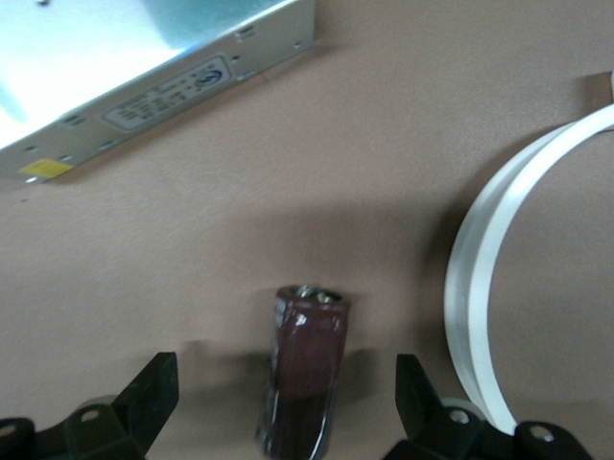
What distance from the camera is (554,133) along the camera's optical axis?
15.3 cm

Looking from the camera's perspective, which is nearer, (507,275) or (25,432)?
(25,432)

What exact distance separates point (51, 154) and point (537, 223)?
0.20m

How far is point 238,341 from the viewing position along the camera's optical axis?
162 mm

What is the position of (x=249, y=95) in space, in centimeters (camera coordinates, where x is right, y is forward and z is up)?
(-2.6, 15.8, 5.9)

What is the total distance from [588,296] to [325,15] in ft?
0.55

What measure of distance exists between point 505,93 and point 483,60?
0.056 ft

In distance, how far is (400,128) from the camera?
0.16m

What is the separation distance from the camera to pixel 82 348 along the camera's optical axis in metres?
0.16

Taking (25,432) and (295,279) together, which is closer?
(25,432)

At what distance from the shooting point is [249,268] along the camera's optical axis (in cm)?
16.0

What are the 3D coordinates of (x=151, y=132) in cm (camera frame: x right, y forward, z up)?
(-6.7, 15.7, 4.3)

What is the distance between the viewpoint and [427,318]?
0.533 feet

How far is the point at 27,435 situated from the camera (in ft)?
0.32

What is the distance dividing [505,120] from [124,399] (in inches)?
7.13

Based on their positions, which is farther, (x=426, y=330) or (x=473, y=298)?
(x=426, y=330)

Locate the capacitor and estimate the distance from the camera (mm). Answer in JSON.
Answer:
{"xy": [305, 370], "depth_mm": 142}

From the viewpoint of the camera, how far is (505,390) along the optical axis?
0.17 metres
